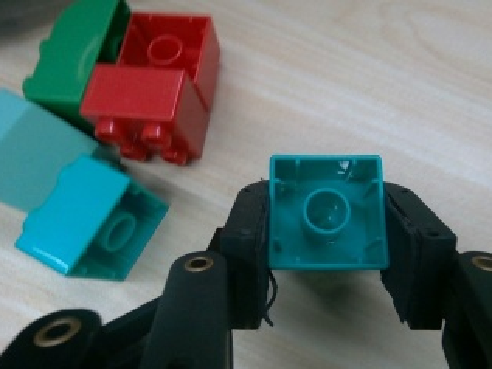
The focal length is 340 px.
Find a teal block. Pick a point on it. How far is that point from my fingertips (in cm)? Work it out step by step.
Where the fingertips would meet: pixel (321, 205), depth ≈ 11.2 cm
Teal block: pixel (87, 231), depth ≈ 9.3 cm
Forward = object depth - fingertip depth = 9.3 - 11.2 = -1.9 cm
Right of the fingertips ≈ -6.6 cm
Down from the fingertips ≈ 0.6 cm
Straight-line distance = √(forward² + right² + down²) = √((-1.9)² + (-6.6)² + 0.6²) = 6.9 cm
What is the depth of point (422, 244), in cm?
7.0
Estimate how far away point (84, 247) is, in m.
0.09
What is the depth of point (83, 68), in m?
0.11
